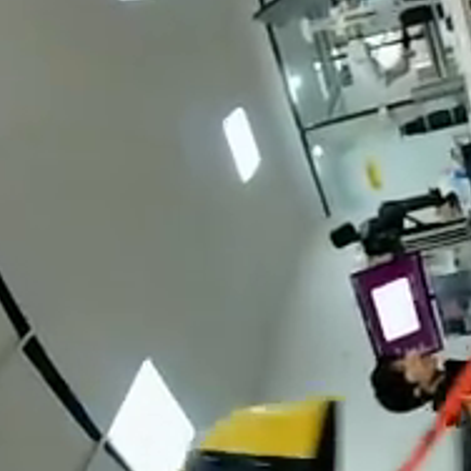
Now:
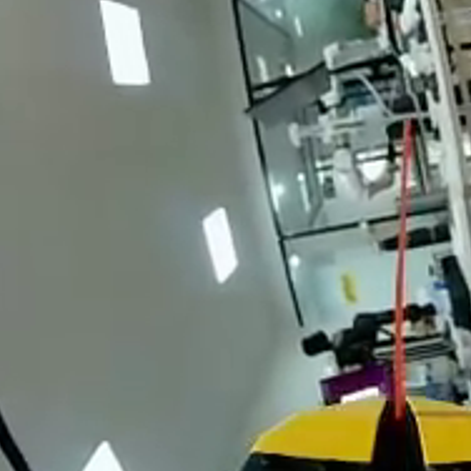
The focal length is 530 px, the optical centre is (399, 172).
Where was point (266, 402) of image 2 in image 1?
[297, 297]
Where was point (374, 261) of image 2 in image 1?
[396, 146]
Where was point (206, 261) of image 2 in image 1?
[228, 163]
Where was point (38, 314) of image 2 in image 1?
[68, 242]
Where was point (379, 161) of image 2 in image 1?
[394, 46]
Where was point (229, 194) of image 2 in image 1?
[246, 91]
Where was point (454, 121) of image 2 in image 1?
[466, 10]
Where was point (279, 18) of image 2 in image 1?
out of view
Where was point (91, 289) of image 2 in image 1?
[117, 207]
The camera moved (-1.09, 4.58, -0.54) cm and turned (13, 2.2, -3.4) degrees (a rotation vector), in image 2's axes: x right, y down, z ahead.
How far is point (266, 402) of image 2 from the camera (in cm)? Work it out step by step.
In image 1: (297, 297)
Lens distortion: too large to triangulate
Estimated depth ≈ 461.0 cm
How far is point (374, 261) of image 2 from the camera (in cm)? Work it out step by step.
In image 1: (396, 146)
Lens distortion: small
With the camera's turn undone = (396, 146) rotated by (-13, -2.2, 3.4) degrees = (373, 267)
Disparity in y = 267 - 261 = 6 px, too small to triangulate
Estimated depth ≈ 607.9 cm
